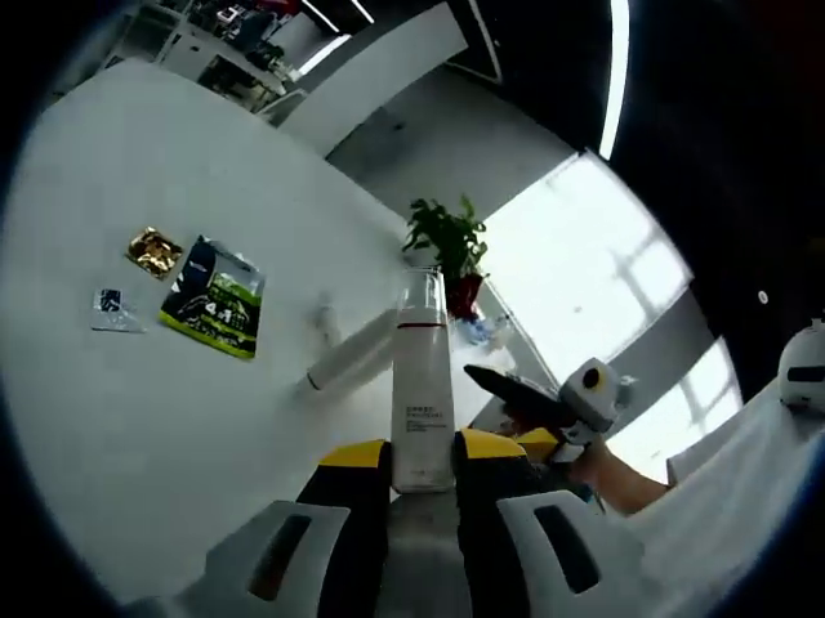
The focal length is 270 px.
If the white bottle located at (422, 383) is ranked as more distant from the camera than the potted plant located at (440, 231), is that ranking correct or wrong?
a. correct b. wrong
b.
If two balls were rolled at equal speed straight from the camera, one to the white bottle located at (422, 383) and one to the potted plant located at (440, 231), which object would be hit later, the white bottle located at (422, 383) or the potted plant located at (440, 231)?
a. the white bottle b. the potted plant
b.
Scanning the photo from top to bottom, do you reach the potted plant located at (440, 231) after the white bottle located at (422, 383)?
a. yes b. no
b.
